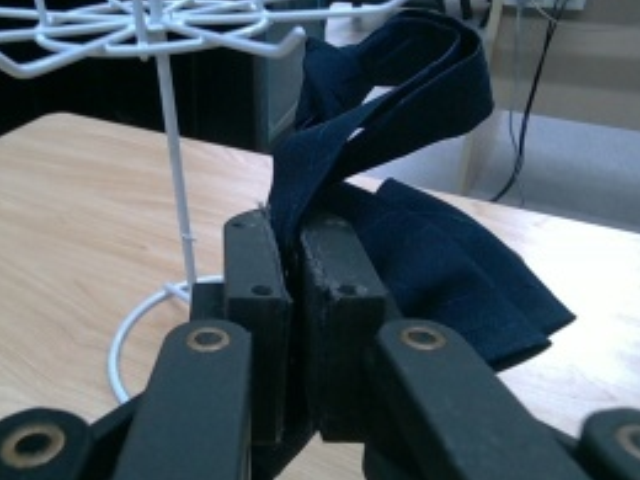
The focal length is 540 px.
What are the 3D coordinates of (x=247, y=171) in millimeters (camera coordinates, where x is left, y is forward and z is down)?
(74, 530, -69)

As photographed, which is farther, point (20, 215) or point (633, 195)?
point (633, 195)

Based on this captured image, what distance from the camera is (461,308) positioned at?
0.349 ft

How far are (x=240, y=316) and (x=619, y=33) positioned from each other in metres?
1.46

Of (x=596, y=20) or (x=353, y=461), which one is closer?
(x=353, y=461)

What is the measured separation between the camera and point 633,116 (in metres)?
1.38

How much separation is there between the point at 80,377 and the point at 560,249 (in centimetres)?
36.1

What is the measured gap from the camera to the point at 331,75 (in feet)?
0.47

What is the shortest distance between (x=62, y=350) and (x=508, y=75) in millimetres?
1356

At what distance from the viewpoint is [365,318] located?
0.08 m

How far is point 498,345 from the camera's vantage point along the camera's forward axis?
0.10m

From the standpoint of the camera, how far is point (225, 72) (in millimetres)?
1502

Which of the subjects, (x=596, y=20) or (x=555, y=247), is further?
(x=596, y=20)

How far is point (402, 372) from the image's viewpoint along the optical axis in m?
0.07

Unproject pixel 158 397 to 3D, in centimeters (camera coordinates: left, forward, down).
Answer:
(1.8, 5.9, 1.8)

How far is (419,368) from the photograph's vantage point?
68mm

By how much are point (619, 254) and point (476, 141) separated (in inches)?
49.48
